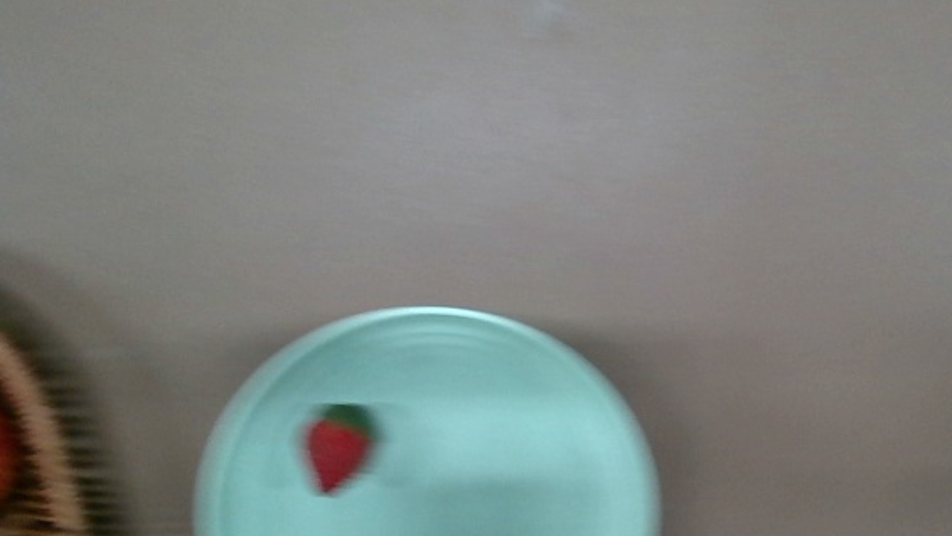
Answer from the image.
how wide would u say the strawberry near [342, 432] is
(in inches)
I'd estimate 1.1 in.
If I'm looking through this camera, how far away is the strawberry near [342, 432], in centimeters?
27.6 cm.
